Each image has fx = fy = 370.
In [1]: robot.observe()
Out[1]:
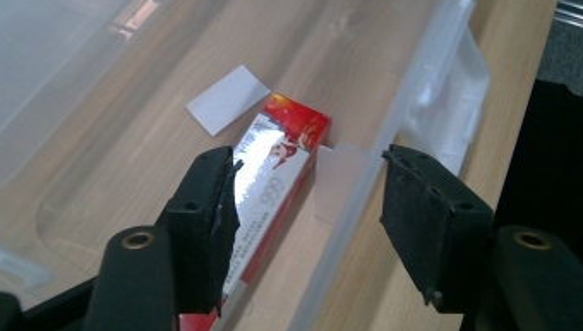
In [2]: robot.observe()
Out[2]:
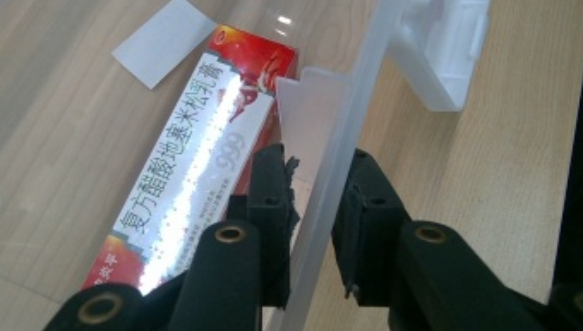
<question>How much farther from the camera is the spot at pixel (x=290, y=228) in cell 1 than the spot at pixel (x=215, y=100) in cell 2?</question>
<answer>55 mm</answer>
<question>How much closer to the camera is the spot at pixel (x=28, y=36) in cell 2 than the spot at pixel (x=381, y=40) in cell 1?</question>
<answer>81 mm</answer>
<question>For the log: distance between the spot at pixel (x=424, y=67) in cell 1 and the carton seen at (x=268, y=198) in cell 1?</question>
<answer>104 mm</answer>
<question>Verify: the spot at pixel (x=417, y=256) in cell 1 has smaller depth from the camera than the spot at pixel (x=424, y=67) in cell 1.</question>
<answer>yes</answer>
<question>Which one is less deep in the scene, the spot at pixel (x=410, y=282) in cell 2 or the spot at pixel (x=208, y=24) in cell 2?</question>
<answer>the spot at pixel (x=410, y=282) in cell 2</answer>
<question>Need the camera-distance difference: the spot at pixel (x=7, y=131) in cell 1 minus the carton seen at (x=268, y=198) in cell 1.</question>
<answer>49 mm</answer>
